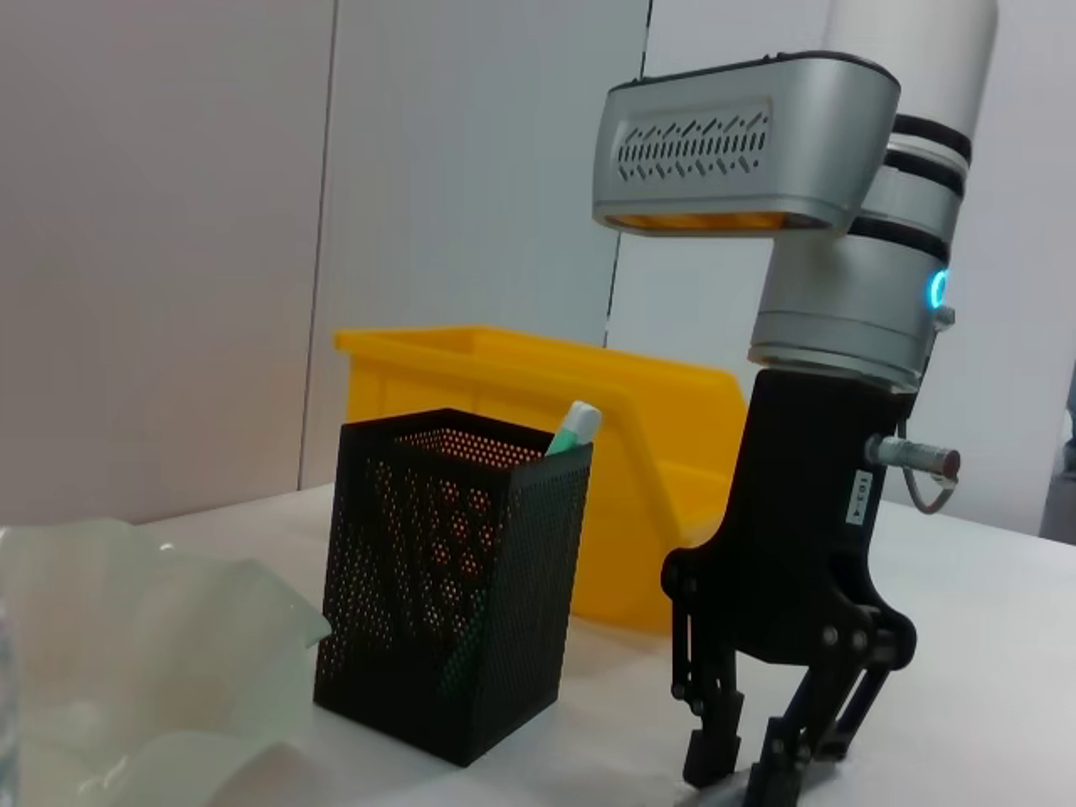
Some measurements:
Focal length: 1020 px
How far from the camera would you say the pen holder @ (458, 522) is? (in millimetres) 356 mm.
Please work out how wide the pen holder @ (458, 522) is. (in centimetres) 9.6 cm.
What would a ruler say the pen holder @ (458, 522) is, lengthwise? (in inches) 5.3 in.
